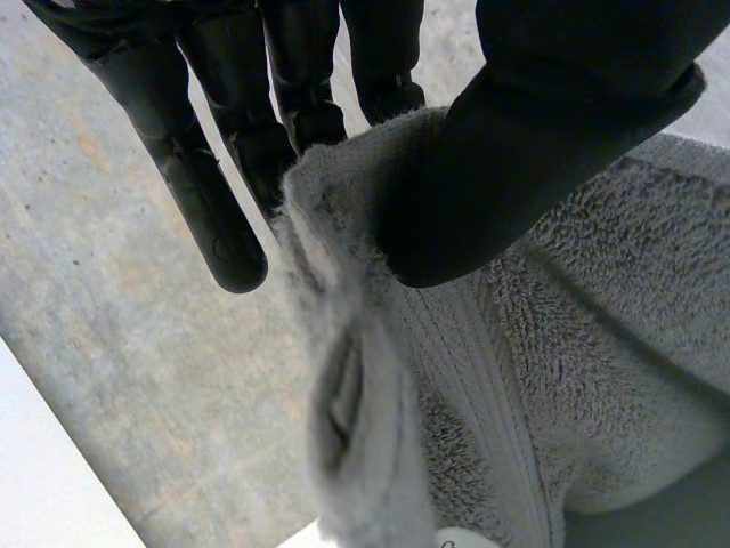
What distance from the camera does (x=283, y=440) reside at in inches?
24.20

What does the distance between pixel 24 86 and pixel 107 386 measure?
0.406 metres

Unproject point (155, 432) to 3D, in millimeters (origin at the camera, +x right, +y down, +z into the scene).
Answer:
(-281, 207, 595)

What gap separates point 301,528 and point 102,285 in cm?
42.5

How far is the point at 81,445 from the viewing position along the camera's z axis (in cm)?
58.2

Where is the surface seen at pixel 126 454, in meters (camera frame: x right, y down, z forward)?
(-0.319, 0.236, 0.590)

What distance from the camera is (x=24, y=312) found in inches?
22.67

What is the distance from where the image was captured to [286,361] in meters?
0.616

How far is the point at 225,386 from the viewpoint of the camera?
1.989 feet

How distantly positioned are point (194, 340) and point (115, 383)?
115 millimetres

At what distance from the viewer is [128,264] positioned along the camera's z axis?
592 mm

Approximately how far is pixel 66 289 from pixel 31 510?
278 mm

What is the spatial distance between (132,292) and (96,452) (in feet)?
0.709

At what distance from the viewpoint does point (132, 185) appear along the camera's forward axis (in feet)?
1.946

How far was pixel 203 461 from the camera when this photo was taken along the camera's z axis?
60.2cm

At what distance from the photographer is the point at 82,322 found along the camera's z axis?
585 millimetres

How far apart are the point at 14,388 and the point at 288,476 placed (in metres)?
0.369

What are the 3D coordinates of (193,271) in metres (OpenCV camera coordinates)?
(-0.233, -0.009, 0.602)
